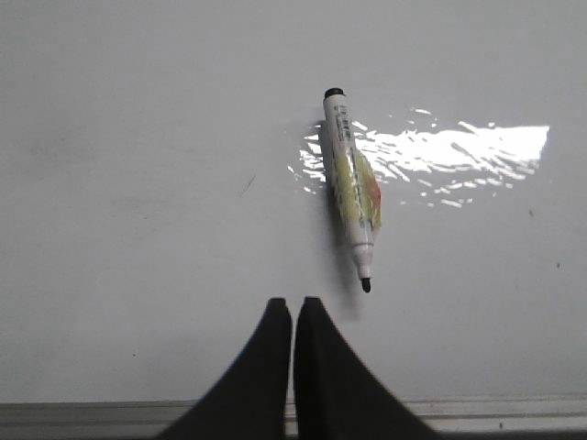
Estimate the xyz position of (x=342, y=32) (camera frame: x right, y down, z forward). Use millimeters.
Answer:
(36, -127, 342)

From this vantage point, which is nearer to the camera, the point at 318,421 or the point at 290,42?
the point at 318,421

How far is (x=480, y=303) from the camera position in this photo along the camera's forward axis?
26.4cm

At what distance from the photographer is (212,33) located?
0.339 metres

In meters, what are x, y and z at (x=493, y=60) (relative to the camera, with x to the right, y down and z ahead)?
(0.146, -0.103, 0.333)

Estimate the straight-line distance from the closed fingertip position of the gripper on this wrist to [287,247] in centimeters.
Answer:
15.9

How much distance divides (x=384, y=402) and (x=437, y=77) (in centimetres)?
29.7

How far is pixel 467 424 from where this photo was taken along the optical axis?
237 millimetres

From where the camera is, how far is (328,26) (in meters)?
0.344

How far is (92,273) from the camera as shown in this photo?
266mm

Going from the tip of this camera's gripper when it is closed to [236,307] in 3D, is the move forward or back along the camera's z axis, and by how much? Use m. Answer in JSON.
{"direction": "forward", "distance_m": 0.144}

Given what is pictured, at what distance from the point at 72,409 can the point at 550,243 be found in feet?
0.941

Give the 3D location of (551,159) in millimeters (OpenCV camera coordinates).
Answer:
(171, -28, 303)

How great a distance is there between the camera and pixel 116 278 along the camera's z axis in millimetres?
265

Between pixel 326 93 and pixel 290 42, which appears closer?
pixel 326 93

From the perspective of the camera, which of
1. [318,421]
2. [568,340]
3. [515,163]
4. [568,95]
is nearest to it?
[318,421]

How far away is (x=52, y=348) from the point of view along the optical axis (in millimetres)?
249

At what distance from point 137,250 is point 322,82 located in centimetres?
17.0

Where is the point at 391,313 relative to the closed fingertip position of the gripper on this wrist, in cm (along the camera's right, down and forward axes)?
(5.6, 3.1, 14.5)

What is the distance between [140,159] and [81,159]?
0.124 feet

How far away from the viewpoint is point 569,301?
0.267 m

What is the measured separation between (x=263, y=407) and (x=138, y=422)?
7.87 inches

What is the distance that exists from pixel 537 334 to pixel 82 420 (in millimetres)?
250

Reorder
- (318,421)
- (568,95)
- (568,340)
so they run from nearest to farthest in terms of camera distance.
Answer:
(318,421) → (568,340) → (568,95)

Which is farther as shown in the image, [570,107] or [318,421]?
[570,107]

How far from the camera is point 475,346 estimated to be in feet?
0.837

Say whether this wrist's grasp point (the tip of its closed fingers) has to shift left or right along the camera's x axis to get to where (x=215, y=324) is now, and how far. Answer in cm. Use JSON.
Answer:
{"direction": "left", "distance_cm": 4.4}
